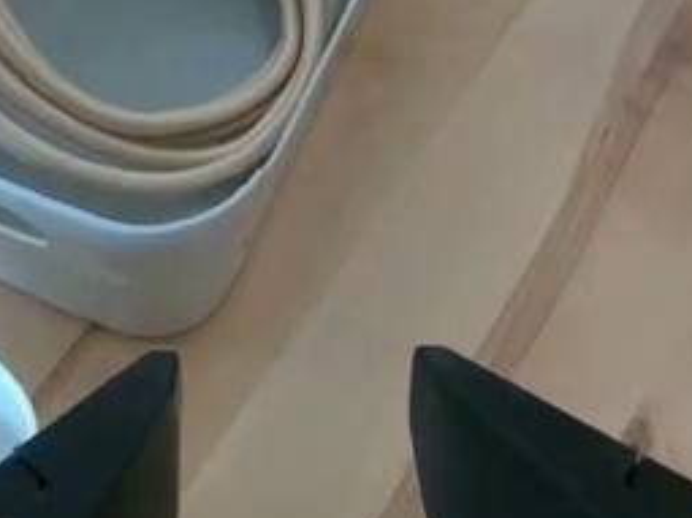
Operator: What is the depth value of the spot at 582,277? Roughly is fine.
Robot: 0.27m
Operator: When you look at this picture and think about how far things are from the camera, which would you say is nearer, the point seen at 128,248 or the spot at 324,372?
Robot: the point seen at 128,248
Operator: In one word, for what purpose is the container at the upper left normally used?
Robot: Storage
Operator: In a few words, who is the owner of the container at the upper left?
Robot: The photo cannot show that.
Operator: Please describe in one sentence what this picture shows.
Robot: A white bin holding a coiled beige cable or tube rests on a wooden surface, with two dark gripper fingers at the bottom of the view and part of a pale, rounded object at the left edge.
